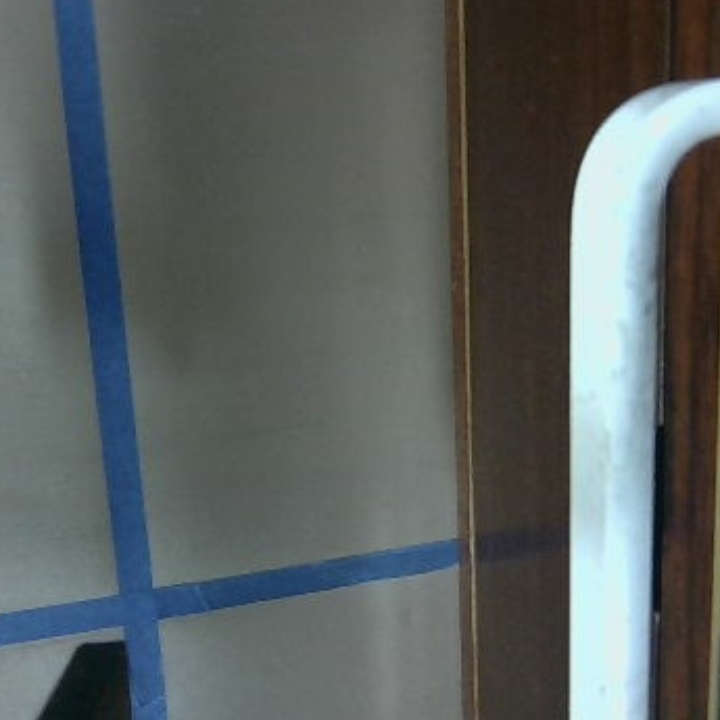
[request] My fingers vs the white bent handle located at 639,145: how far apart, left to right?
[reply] 2.8cm right
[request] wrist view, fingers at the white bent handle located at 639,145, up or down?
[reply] up
